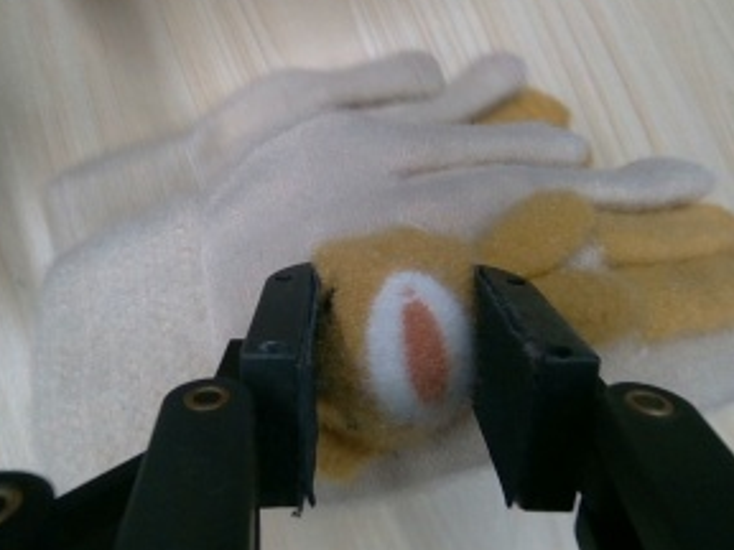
Q: quick q: the spot at (121, 19) under 9.3 centimeters from the cam?
a. No b. Yes
A: a
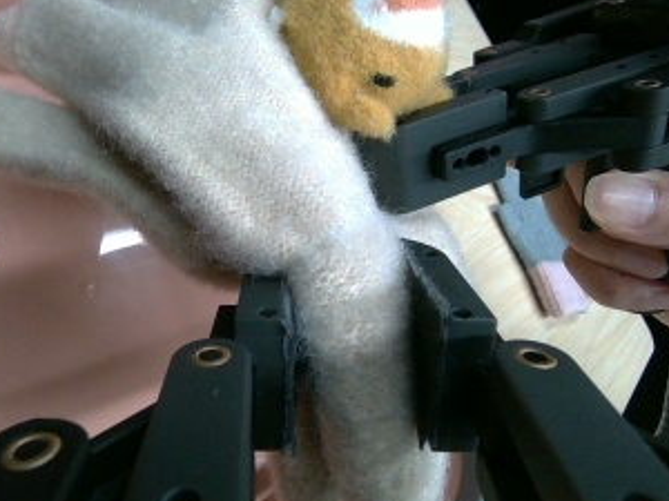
Q: quick q: the spot at (308, 192) under 4.6 centimeters from the cam?
a. No b. Yes
A: a
